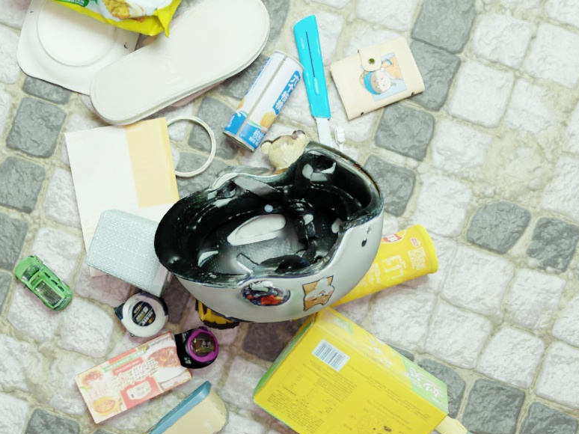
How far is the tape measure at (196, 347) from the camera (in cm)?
95.6
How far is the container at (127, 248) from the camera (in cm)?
93.0
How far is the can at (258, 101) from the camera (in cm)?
94.8
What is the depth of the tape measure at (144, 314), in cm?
97.1
